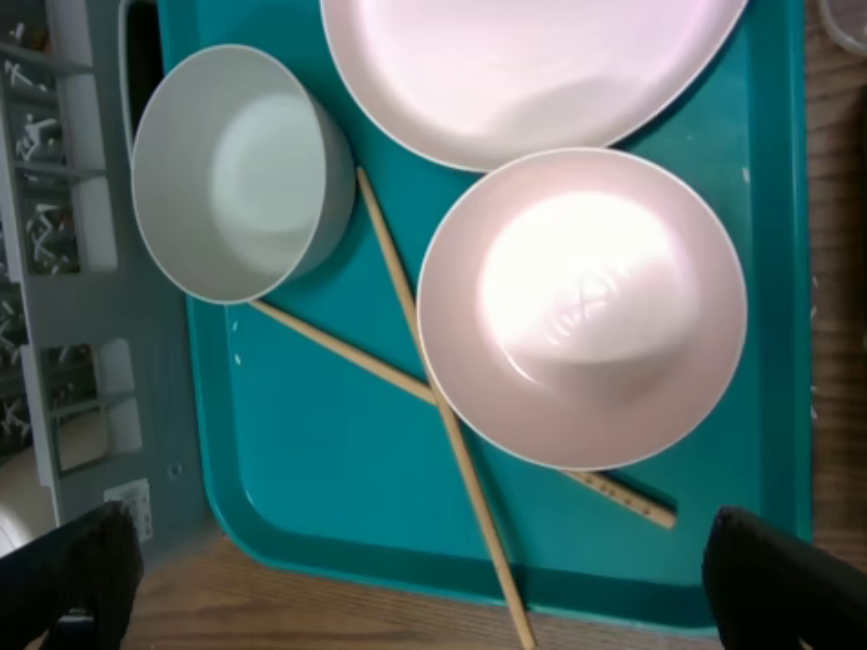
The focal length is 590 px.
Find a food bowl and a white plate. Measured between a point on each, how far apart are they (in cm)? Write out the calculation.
Food bowl: at (583, 301), depth ≈ 25.8 cm
White plate: at (494, 77), depth ≈ 26.5 cm
Offset across the image ≈ 10.8 cm
Depth offset = 26.5 - 25.8 = 0.7 cm
Straight-line distance = √(offset across the image² + depth offset²) = √(10.8² + 0.7²) = 10.8 cm
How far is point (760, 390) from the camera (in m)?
0.236
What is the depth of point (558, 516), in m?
0.276
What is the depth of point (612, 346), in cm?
25.5
